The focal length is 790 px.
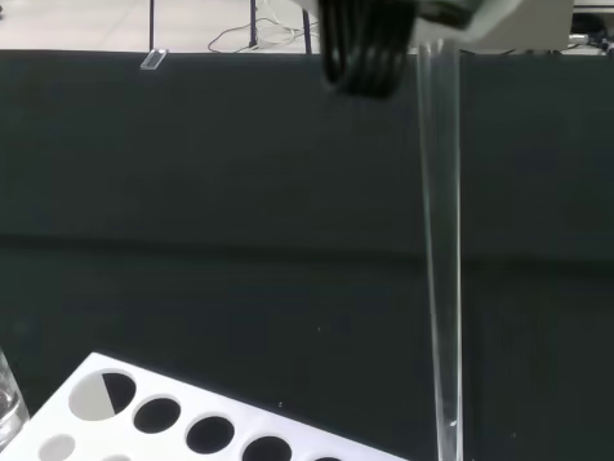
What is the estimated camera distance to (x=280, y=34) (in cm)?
269.1

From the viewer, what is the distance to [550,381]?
479mm

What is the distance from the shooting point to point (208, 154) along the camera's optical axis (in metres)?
0.710

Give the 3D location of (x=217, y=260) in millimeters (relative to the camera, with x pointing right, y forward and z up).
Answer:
(-67, 590, -22)

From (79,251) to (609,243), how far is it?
15.63 inches

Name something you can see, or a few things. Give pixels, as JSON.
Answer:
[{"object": "rod", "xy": [445, 289]}]

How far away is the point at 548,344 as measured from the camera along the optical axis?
50.3 centimetres

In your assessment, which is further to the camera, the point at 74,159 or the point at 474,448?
the point at 74,159

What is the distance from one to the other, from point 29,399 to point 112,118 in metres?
0.350

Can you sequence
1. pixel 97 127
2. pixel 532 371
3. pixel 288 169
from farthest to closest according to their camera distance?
pixel 97 127 > pixel 288 169 > pixel 532 371

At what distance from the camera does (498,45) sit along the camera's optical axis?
2323 millimetres

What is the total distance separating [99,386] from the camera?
0.398 meters

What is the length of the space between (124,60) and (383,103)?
1.009 feet

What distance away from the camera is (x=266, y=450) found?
0.358 meters

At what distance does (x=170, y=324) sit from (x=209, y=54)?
0.423m

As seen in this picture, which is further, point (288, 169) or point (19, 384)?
point (288, 169)

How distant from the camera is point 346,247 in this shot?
0.591 meters

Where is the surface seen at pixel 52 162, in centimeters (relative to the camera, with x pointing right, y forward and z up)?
(-23.0, 71.6, 6.2)
